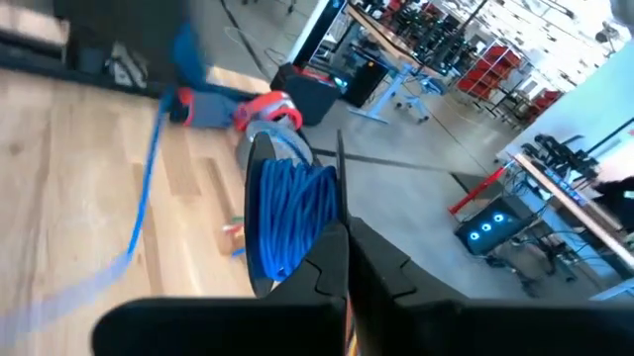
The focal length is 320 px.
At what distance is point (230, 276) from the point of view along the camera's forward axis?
1.316 feet

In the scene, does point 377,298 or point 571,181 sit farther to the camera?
point 571,181

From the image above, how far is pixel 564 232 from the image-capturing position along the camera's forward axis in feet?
8.49

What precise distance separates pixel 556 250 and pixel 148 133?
153.84 inches

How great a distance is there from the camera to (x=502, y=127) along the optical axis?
207.99 inches

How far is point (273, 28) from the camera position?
3.88 meters

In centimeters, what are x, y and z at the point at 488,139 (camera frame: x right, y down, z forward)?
(288.4, -58.9, 529.3)

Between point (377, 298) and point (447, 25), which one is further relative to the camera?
point (447, 25)

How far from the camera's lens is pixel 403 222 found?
7.748 ft

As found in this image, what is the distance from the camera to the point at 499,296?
2367mm

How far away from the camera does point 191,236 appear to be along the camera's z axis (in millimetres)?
411

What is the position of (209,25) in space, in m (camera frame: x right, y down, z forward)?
(-0.989, -1.397, 2.951)

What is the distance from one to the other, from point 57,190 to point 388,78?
3.50 m

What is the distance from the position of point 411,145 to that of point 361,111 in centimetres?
70.8

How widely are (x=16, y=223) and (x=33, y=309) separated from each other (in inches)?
3.68

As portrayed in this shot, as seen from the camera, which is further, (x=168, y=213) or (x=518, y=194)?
(x=518, y=194)

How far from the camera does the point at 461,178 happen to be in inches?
149.48

